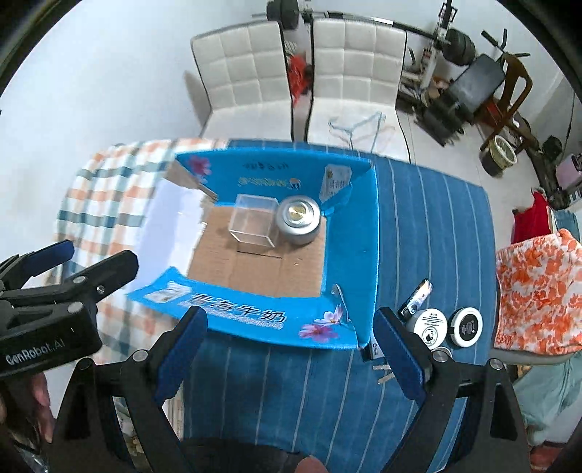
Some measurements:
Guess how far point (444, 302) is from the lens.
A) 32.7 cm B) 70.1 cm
A
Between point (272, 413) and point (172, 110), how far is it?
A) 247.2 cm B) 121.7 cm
B
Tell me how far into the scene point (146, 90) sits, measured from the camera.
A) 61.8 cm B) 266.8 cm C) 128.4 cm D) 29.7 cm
A
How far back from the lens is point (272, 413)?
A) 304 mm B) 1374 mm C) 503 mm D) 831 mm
A
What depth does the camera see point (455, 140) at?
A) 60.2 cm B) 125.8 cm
B
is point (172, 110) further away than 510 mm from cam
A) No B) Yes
B
